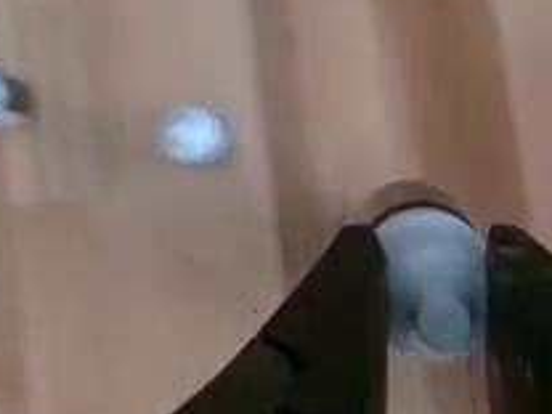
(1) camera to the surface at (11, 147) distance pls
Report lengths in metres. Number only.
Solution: 0.30
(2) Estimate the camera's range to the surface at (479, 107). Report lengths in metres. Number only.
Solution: 0.30
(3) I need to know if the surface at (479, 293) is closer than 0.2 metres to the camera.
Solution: yes
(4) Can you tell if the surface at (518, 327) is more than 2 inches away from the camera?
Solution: yes
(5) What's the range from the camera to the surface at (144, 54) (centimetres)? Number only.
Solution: 30
